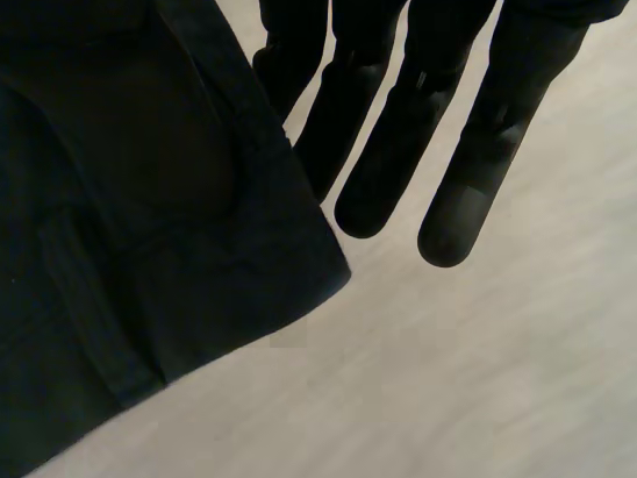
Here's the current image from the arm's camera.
Compute the depth of the spot at pixel [145, 477] in camera coordinates. I need it in cm.
53.3 centimeters
I'm checking: the spot at pixel [538, 457] further than 40 centimeters from the camera? Write 1 for yes and 0 for no.
1
Let me know the depth of the spot at pixel [269, 402]. I need it in cm.
55.0 centimeters
How far from the camera would you say the spot at pixel [582, 355] is in cm?
55.1 centimeters
The spot at pixel [269, 402] to the spot at pixel [328, 434], how far in cm?
8.0 centimeters
depth from camera for the spot at pixel [542, 343]
I need it in cm.
55.6 centimeters
Distance from the spot at pixel [542, 343] to the spot at pixel [538, 457] in cm?
13.2 centimeters
